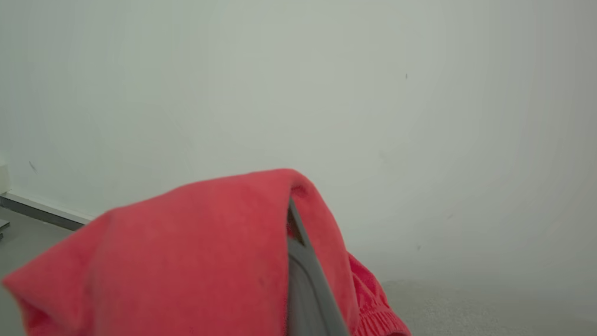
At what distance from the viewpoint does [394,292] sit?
41.0 centimetres

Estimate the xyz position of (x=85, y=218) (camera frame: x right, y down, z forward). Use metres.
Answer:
(-0.615, 0.143, 0.761)

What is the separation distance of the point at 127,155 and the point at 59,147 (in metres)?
0.21

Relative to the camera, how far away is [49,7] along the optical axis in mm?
582

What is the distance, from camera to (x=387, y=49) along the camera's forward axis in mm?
539

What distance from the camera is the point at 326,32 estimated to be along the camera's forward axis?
1.773ft

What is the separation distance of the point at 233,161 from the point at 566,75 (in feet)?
2.10

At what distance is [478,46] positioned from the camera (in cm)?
51.8

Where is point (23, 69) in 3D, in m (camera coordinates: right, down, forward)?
(-0.685, -0.248, 0.643)

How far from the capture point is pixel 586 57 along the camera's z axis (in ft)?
1.64

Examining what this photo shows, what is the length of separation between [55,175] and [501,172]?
1.10 meters

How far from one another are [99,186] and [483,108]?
0.92m

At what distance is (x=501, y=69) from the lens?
1.724ft

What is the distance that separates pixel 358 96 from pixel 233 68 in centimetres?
25.5

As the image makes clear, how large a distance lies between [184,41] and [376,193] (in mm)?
511

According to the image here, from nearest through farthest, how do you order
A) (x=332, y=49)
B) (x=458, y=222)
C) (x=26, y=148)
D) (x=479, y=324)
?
(x=479, y=324) → (x=332, y=49) → (x=458, y=222) → (x=26, y=148)

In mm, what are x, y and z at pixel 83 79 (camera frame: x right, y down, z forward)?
(-506, -210, 633)

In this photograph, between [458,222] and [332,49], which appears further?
[458,222]

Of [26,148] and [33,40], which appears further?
[26,148]

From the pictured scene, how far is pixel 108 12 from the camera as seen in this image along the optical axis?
573mm

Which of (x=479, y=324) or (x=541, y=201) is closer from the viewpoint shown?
(x=479, y=324)

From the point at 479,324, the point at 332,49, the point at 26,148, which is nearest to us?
the point at 479,324

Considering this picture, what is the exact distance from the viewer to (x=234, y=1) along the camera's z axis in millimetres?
539
